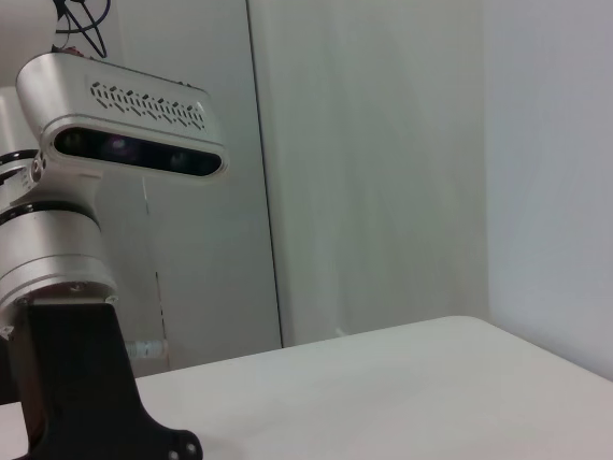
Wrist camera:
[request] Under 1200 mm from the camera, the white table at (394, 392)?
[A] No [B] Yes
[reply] B
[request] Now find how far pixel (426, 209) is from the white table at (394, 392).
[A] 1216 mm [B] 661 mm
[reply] B
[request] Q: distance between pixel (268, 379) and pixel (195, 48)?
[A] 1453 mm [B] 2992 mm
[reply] A
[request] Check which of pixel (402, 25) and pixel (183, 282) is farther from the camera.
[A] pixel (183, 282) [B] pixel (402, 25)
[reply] A
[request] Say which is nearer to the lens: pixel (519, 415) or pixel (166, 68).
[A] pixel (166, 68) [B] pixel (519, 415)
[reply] B
